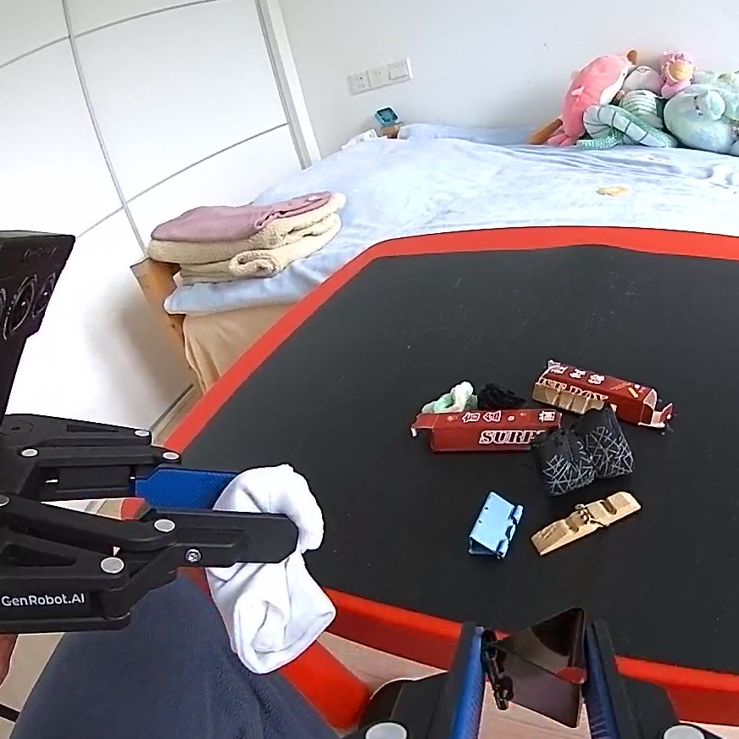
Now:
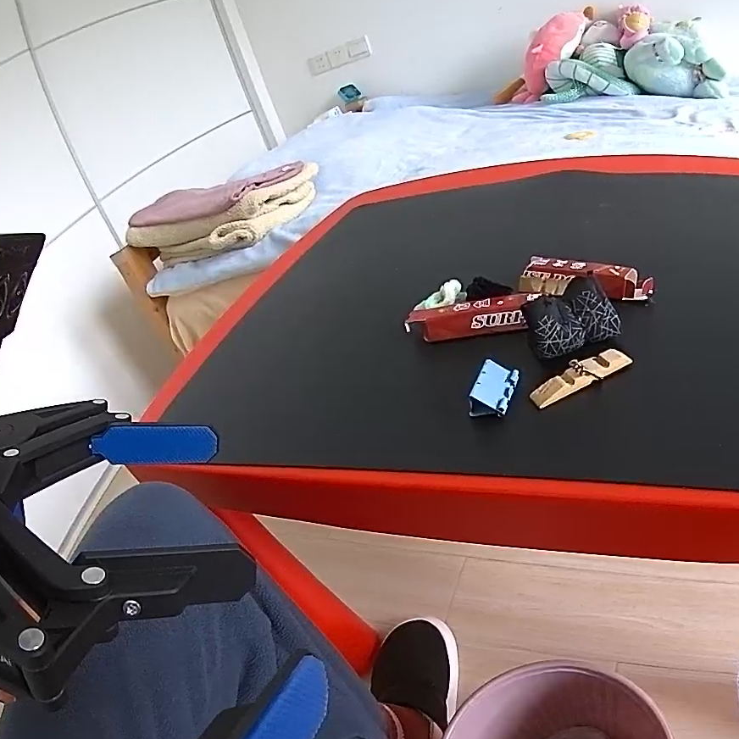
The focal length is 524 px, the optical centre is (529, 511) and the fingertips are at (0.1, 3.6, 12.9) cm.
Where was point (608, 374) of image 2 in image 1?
[614, 521]
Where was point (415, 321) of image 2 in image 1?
[422, 427]
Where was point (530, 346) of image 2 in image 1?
[537, 476]
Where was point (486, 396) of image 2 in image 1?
[486, 536]
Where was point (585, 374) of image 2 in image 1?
[590, 522]
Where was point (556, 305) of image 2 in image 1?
[568, 441]
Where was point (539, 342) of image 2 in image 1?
[546, 481]
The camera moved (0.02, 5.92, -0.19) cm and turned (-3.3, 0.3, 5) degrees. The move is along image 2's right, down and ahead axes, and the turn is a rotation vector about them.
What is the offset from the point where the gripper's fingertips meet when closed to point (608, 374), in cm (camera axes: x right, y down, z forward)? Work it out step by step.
Match in image 1: (614, 521)
Lens distortion: small
Corrected for the turn = (614, 521) rotated by (3.3, -0.3, -5) degrees = (611, 484)
Parallax in y = 484 − 374 = 110 px
Pixels from centre = 484 − 511 = -27 px
Depth = (focal length × move down − pixels from centre × move ahead) / parallax = (524 × 5.92 − (-27) × (-0.19)) / 110 = (3102.08 − 5.13) / 110 = 3096.95 / 110 = 28.2 cm
Right of the camera ≈ 4.4 cm
Down from the camera ≈ -7.6 cm
Offset = (right, down, depth) − fingertips = (4.4, -7.6, 28.2) − (0.1, 3.6, 12.9) = (4.3, -11.2, 15.3) cm
Would closing now pinch that exact spot? no
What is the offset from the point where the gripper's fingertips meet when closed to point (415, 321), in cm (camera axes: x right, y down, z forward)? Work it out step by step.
Match in image 1: (422, 427)
Lens distortion: too large to triangulate
Estimated depth ≈ 32.4 cm
Right of the camera ≈ -7.5 cm
Down from the camera ≈ -12.5 cm
Offset = (right, down, depth) − fingertips = (-7.5, -12.5, 32.4) − (0.1, 3.6, 12.9) = (-7.6, -16.1, 19.5) cm
Would closing now pinch that exact spot? no
